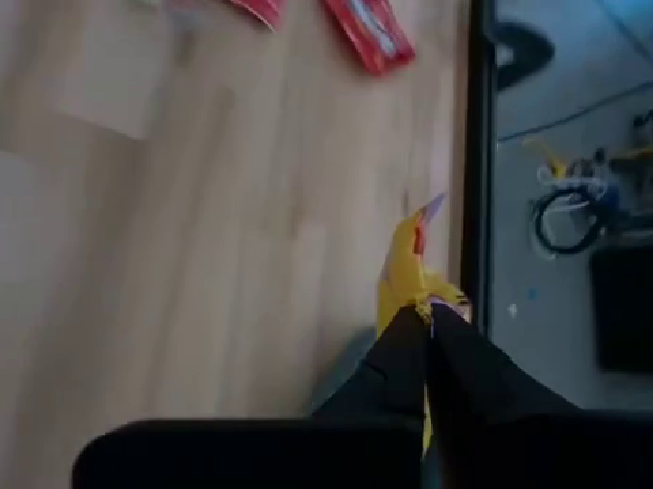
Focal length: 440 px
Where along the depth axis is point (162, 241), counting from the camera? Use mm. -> 241 mm.
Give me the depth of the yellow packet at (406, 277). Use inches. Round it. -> Roughly 4 in.
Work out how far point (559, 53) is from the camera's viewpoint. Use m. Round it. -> It's roughly 2.33 m from the lens.
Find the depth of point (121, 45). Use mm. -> Maybe 245 mm.
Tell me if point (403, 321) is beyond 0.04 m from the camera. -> yes
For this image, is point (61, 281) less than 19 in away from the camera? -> yes
